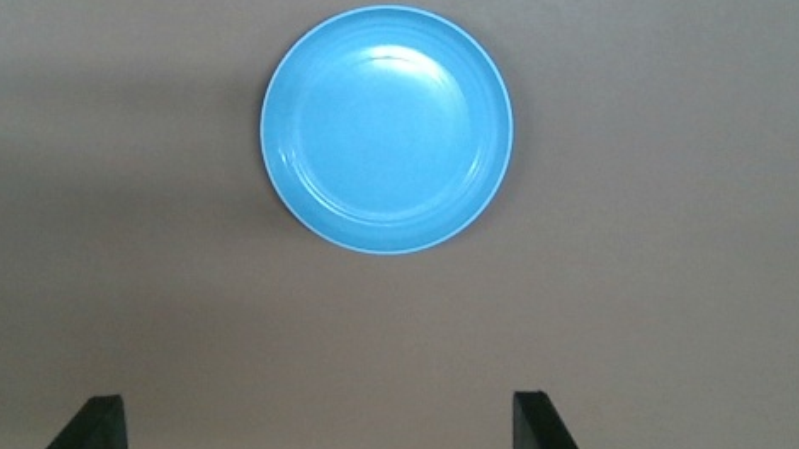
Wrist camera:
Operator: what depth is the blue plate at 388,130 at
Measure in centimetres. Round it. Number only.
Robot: 53
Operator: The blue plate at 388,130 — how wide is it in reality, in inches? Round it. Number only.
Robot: 8
